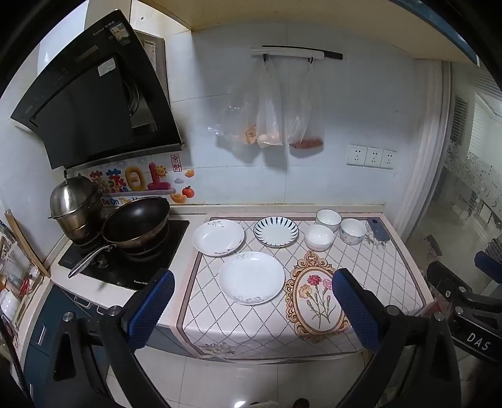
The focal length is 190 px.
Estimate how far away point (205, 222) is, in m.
0.845
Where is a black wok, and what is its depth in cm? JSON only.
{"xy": [136, 223], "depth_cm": 74.4}
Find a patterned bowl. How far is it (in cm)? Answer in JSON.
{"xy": [353, 231], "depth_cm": 69.9}
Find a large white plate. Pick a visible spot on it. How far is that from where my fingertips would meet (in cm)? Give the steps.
Where the fingertips would meet: pixel (251, 263), depth ~ 13.1 cm
Large white plate: pixel (252, 277), depth ~ 59.8 cm
Ahead = object depth - fingertip depth = 59.8 - 13.1 = 46.7 cm
Right of the fingertips ~ 0.0 cm
Down from the fingertips ~ 17.3 cm
Total distance = sqrt(ahead**2 + right**2 + down**2) = sqrt(46.7**2 + 0.0**2 + 17.3**2) = 49.8 cm
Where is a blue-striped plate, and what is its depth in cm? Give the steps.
Pixel: (276, 231)
Edges: (253, 232), (298, 232)
Size in the image = 298 - 253 = 45 px
Real size ~ 18.0 cm
Depth = focal length * real size / size in the image = 190 * 18.0 / 45 = 76.0 cm
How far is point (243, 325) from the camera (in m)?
0.463
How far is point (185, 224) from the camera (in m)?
0.837
